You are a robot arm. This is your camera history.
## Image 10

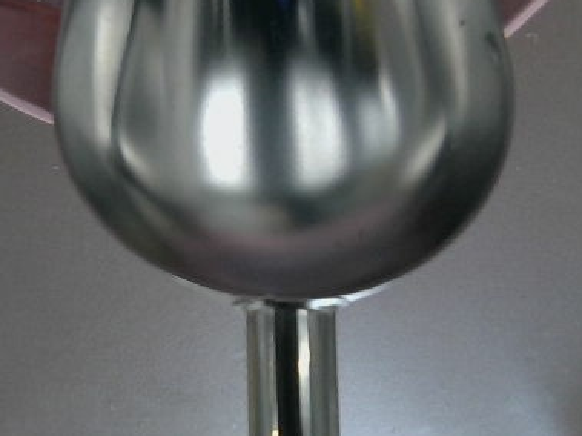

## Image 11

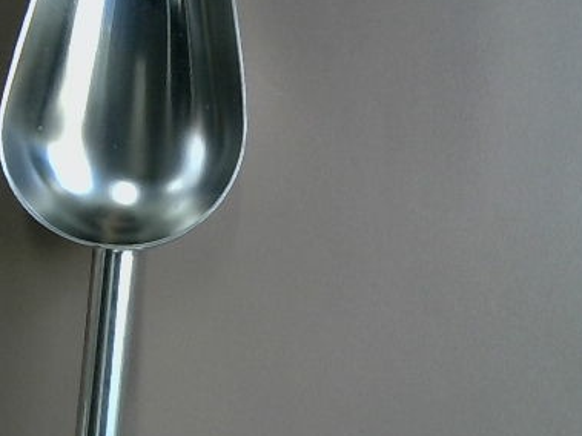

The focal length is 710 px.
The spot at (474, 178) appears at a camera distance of 33.1 centimetres.
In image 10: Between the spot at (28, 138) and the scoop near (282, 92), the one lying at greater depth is the spot at (28, 138).
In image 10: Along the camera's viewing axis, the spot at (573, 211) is 36.0 centimetres out.
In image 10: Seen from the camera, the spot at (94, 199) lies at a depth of 11.9 centimetres.
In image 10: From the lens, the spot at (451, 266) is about 37.1 centimetres away.
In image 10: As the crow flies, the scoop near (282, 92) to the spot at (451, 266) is 28.0 centimetres.
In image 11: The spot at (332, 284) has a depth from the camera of 32.7 centimetres.
